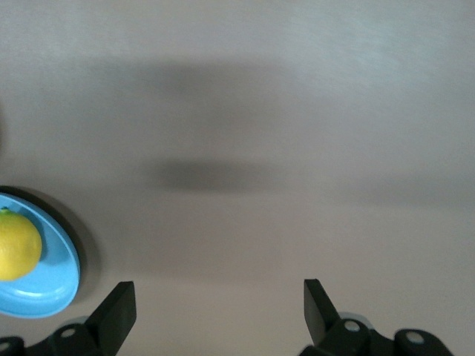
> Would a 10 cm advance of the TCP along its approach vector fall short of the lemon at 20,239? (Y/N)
Y.
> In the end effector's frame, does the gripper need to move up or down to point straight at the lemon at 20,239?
Move the gripper down.
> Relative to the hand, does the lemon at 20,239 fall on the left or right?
I'd say left.
